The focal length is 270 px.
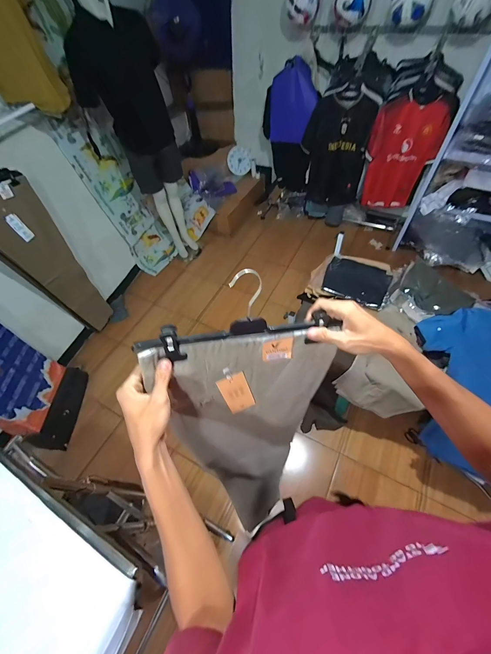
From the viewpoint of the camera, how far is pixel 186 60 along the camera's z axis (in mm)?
2012

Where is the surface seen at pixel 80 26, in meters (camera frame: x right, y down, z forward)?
(-0.711, -1.299, 1.151)

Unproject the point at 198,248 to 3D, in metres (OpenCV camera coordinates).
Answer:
(-0.403, -0.666, 2.273)

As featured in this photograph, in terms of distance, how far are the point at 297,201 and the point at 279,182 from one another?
0.706 ft

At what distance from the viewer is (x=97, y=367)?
1.743 m

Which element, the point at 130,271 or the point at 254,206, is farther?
the point at 254,206

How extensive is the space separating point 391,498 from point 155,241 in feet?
7.552

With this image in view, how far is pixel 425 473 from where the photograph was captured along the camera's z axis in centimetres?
127.8

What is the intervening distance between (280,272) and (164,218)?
975 mm

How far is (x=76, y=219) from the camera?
1.704 m

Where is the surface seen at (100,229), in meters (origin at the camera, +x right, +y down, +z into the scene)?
(-1.006, -0.677, 1.848)

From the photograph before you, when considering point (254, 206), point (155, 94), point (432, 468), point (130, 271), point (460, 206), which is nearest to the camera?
point (432, 468)

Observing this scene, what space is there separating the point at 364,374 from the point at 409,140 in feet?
5.015

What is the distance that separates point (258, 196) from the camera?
248.4cm

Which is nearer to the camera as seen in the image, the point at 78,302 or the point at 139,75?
the point at 139,75

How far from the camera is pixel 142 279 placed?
210.9 cm

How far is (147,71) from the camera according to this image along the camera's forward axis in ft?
4.423

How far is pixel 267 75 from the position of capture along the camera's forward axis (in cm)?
204.7

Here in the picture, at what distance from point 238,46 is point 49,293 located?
220.4cm

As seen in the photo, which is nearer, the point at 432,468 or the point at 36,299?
the point at 432,468

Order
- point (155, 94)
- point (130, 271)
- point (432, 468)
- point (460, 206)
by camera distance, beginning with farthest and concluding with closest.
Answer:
point (130, 271) > point (460, 206) > point (155, 94) > point (432, 468)

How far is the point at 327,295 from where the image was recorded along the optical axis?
1.342 m

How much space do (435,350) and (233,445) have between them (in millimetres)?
882
